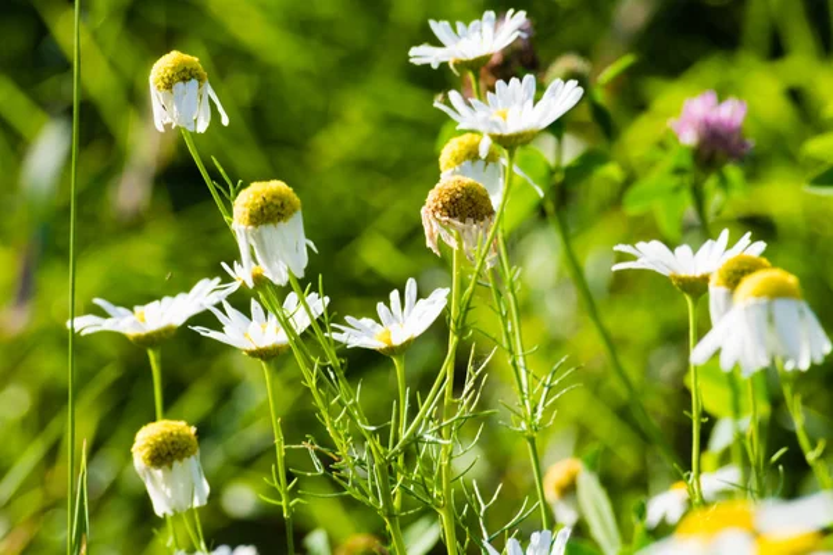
Can you tell me which is farther away, the yellow flower center at [718, 519] or the spot at [392, 328]?
(A) the spot at [392, 328]
(B) the yellow flower center at [718, 519]
(A) the spot at [392, 328]
What's the camera's distance to the white daisy flower at [153, 314]?
(A) 429 millimetres
(B) 632 millimetres
(A) 429 millimetres
Distance, the yellow-green flower disc at [460, 200] to the spot at [453, 196]? Give it in millimeters.
2 millimetres
Work out how far the yellow-green flower disc at [460, 200] is from the camera's viewpoint.
(A) 387 millimetres
(B) 207 millimetres
(C) 722 millimetres
(A) 387 millimetres
